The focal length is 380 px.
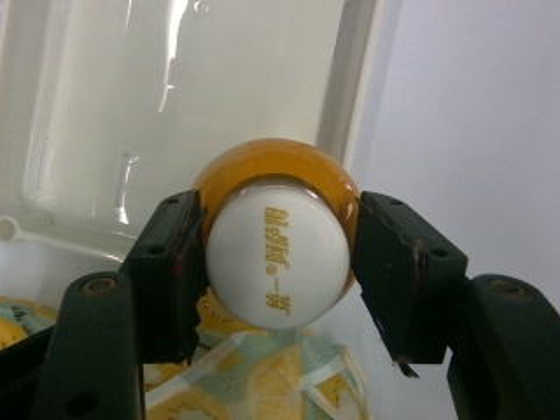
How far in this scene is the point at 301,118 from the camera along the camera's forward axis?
237 millimetres

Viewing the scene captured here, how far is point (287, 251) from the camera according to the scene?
92mm

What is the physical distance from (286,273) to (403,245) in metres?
0.028

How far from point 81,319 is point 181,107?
0.640 feet

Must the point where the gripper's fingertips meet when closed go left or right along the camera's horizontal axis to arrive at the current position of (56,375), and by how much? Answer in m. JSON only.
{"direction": "left", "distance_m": 0.030}

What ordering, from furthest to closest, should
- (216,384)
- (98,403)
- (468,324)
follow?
1. (216,384)
2. (468,324)
3. (98,403)

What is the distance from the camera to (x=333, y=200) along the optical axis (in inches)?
4.05

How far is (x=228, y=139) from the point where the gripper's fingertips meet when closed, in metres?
0.137

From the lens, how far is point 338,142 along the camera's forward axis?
23.7 cm

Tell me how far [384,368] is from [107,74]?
0.260 metres

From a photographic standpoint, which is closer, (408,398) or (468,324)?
(468,324)

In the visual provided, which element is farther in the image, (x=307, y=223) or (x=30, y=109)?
(x=30, y=109)

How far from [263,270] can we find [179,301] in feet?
0.078

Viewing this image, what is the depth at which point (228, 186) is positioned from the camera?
0.102 meters

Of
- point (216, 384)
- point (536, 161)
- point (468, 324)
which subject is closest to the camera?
point (468, 324)

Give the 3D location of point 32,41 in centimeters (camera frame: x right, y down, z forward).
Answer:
(-14.9, -10.2, 21.4)

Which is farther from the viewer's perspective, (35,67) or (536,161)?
(536,161)

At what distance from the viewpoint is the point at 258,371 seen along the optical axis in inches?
7.37

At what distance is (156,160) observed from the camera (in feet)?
0.773

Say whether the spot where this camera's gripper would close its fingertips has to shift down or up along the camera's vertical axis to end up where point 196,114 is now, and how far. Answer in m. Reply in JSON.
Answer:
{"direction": "up", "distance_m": 0.067}

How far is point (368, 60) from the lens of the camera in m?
0.237

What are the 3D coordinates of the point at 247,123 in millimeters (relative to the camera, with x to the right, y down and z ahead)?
(-21, -54, 236)

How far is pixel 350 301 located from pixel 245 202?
18.0 centimetres

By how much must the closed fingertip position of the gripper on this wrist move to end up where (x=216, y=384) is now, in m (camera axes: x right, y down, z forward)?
(-0.030, 0.076, 0.066)

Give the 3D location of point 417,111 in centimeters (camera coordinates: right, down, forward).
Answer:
(8.4, -6.1, 24.1)

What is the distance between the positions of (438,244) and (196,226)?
5.3cm

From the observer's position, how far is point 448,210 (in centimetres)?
24.6
